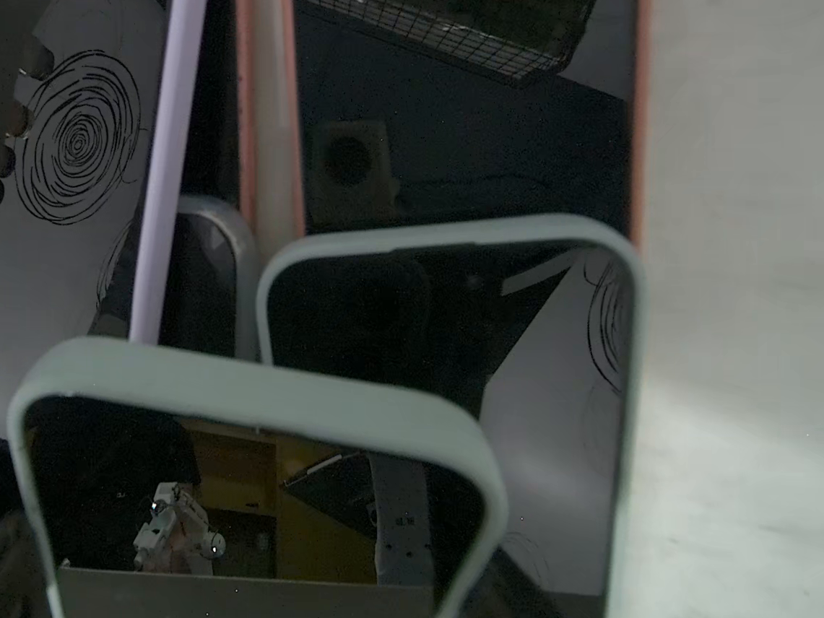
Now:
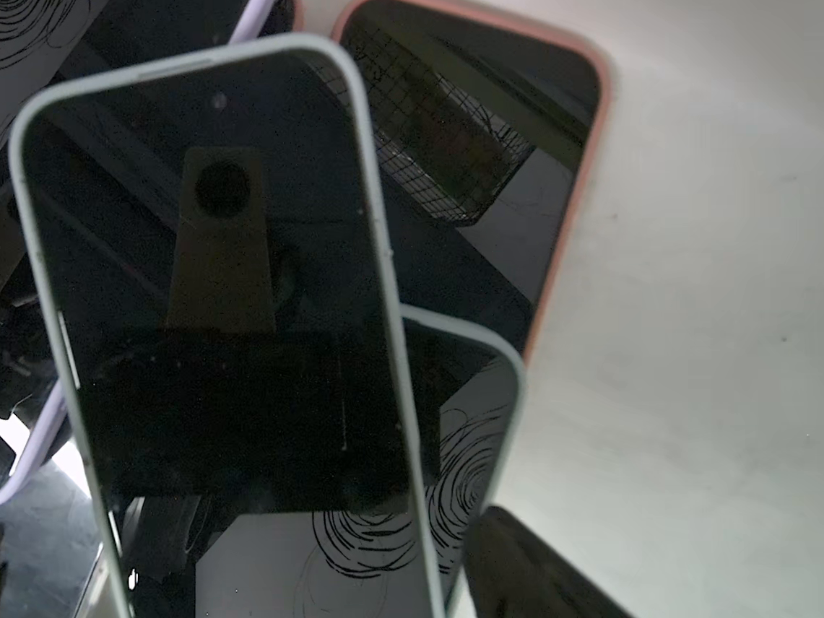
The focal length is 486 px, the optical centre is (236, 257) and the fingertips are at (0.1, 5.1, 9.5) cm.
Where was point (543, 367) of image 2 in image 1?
[663, 220]
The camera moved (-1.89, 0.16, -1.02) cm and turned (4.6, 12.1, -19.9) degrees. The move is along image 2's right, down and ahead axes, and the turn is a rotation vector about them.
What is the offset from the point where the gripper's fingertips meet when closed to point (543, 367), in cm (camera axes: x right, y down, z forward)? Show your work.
In image 1: (663, 220)
Lens distortion: small
Without the rotation = (663, 220) rotated by (-4.6, -12.1, 19.9) degrees = (495, 373)
Disparity in x = 495 − 543 = -48 px
Pixels from centre = 495 − 236 = 259 px
Depth = (focal length × move right − pixels from centre × move ahead) ÷ disparity = (486 × (-1.89) − 259 × (-1.02)) ÷ (-48) = (-918.54 − (-264.18)) ÷ (-48) = -654.36 ÷ (-48) = 13.6 cm
Right of the camera ≈ 8.6 cm
Down from the camera ≈ 2.9 cm
Offset = (right, down, depth) − fingertips = (8.6, 2.9, 13.6) − (0.1, 5.1, 9.5) = (8.5, -2.2, 4.1) cm
Between the fingers? no
